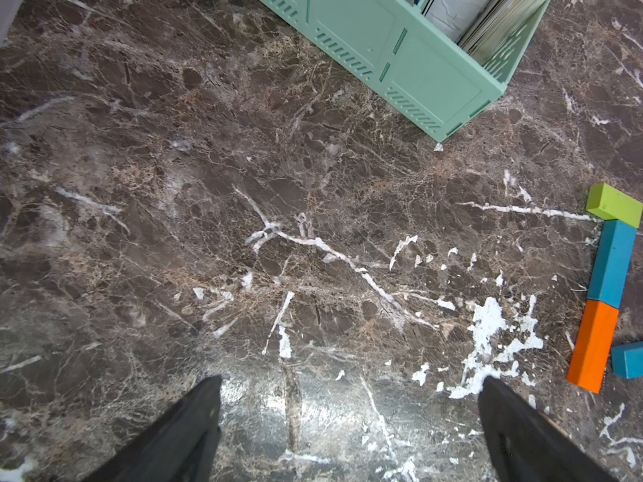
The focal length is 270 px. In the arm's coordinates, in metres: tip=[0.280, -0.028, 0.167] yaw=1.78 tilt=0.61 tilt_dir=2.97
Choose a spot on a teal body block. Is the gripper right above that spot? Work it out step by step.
Teal body block: pixel (618, 236)
Going straight down, the gripper lands at: (308, 316)
Gap right in the picture ≈ 0.342 m
Gap up in the picture ≈ 0.071 m
Picture right, in the arm's axes = (cos(yaw), sin(yaw)) = (cos(1.78), sin(1.78)) = (-0.208, 0.978)
Picture up, in the arm's axes = (-sin(yaw), cos(yaw)) = (-0.978, -0.208)
Move = gap right · picture right + gap up · picture up = 0.342 · (-0.208, 0.978) + 0.071 · (-0.978, -0.208) = (-0.141, 0.320) m
Target = tip + move = (0.280, -0.028) + (-0.141, 0.320) = (0.139, 0.292) m
Distance to move = √((-0.141)² + 0.320²) = 0.350 m
Lined up (within 0.02 m)? 0.350 ≥ 0.02, so no
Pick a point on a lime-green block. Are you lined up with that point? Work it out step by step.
Lime-green block: pixel (610, 203)
Going straight down, the gripper lands at: (308, 316)
Gap right in the picture ≈ 0.334 m
Gap up in the picture ≈ 0.107 m
Picture right, in the arm's axes = (cos(yaw), sin(yaw)) = (cos(1.78), sin(1.78)) = (-0.208, 0.978)
Picture up, in the arm's axes = (-sin(yaw), cos(yaw)) = (-0.978, -0.208)
Move = gap right · picture right + gap up · picture up = 0.334 · (-0.208, 0.978) + 0.107 · (-0.978, -0.208) = (-0.174, 0.304) m
Target = tip + move = (0.280, -0.028) + (-0.174, 0.304) = (0.106, 0.276) m
Distance to move = √((-0.174)² + 0.304²) = 0.350 m
Lined up (within 0.02 m)? 0.350 ≥ 0.02, so no
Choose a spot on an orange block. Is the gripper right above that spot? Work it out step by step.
Orange block: pixel (599, 318)
Going straight down, the gripper lands at: (308, 316)
Gap right in the picture ≈ 0.311 m
Gap up in the picture ≈ -0.012 m
Picture right, in the arm's axes = (cos(yaw), sin(yaw)) = (cos(1.78), sin(1.78)) = (-0.208, 0.978)
Picture up, in the arm's axes = (-sin(yaw), cos(yaw)) = (-0.978, -0.208)
Move = gap right · picture right + gap up · picture up = 0.311 · (-0.208, 0.978) + (-0.012) · (-0.978, -0.208) = (-0.053, 0.307) m
Target = tip + move = (0.280, -0.028) + (-0.053, 0.307) = (0.227, 0.279) m
Distance to move = √((-0.053)² + 0.307²) = 0.312 m
Lined up (within 0.02 m)? 0.312 ≥ 0.02, so no
